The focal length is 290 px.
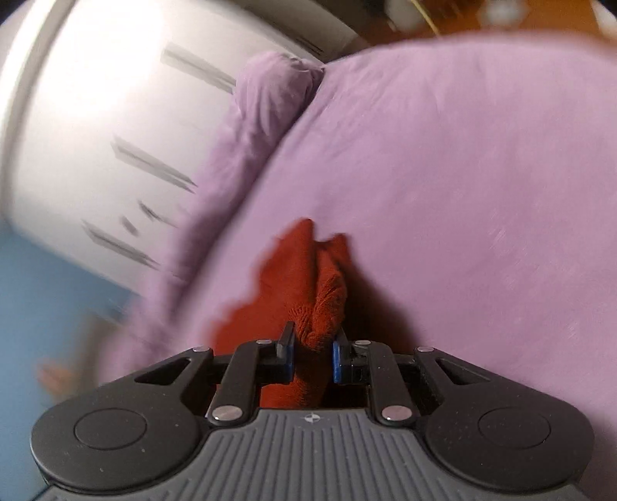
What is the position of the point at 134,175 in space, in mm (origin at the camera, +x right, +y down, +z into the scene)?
(-1404, -674, 1859)

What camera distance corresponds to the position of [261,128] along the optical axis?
69.5cm

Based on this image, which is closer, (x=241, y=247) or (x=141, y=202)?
(x=241, y=247)

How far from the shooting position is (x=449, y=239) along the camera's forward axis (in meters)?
0.18

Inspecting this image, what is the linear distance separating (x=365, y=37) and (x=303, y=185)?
3117mm

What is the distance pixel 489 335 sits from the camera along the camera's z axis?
0.12m

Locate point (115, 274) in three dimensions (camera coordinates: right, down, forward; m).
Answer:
(-1.895, 0.130, 2.284)

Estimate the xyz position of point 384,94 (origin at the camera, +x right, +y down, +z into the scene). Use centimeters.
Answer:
(9.6, -22.4, 33.0)

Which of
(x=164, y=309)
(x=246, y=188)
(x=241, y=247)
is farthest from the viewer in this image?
(x=164, y=309)

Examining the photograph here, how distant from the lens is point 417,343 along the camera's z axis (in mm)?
164

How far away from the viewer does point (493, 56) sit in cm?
18.2

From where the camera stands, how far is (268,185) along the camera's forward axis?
2.066 feet

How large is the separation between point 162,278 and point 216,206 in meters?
0.34

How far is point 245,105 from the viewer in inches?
28.21

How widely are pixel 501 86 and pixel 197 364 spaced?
277 millimetres

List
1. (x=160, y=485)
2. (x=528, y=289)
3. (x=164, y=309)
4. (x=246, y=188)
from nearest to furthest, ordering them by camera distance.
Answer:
(x=160, y=485) < (x=528, y=289) < (x=246, y=188) < (x=164, y=309)

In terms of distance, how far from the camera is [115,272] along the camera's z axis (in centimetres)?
227.2

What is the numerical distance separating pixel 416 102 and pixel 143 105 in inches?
83.76

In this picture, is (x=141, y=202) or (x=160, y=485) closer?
(x=160, y=485)

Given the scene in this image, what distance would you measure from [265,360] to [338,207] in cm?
24.9

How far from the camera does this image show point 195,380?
2.79 inches

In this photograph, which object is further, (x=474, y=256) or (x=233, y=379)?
(x=474, y=256)

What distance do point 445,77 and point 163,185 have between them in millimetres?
2211
